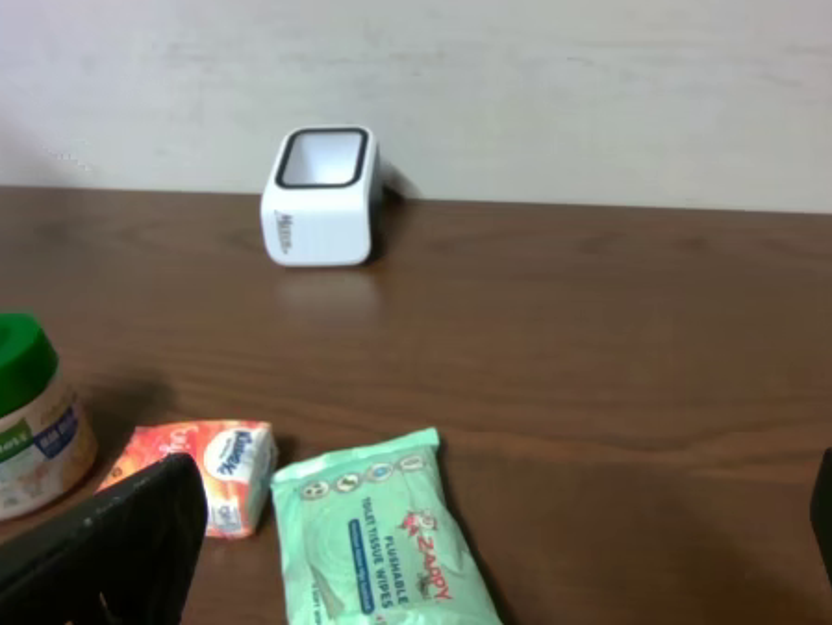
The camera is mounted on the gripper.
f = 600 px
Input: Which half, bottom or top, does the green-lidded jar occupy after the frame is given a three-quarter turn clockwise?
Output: bottom
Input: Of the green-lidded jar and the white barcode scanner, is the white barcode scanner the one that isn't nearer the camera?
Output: yes
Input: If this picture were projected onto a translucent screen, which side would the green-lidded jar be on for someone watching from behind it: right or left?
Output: right
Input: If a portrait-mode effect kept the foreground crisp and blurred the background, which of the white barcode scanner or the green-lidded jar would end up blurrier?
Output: the white barcode scanner
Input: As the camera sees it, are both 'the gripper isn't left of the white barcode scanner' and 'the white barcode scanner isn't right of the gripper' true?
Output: yes
